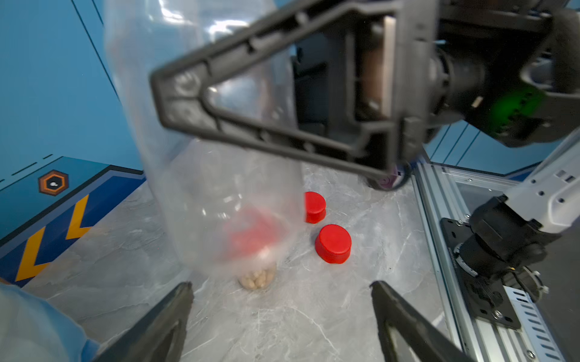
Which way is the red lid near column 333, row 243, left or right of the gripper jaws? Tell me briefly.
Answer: From what I can see, right.
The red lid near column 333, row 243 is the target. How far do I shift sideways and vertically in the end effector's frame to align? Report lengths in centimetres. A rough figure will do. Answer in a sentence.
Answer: Shift 10 centimeters to the right and 20 centimeters down.
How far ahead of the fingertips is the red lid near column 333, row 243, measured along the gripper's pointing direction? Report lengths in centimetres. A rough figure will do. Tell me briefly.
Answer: 24 centimeters.
